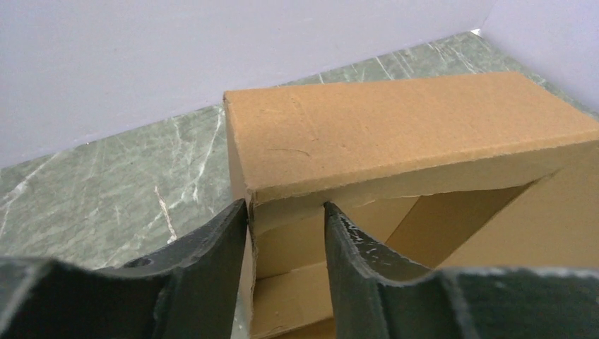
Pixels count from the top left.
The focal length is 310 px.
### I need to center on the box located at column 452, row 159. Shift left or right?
Right, no doubt.

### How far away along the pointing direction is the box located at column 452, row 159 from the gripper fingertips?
Approx. 1.6 centimeters.

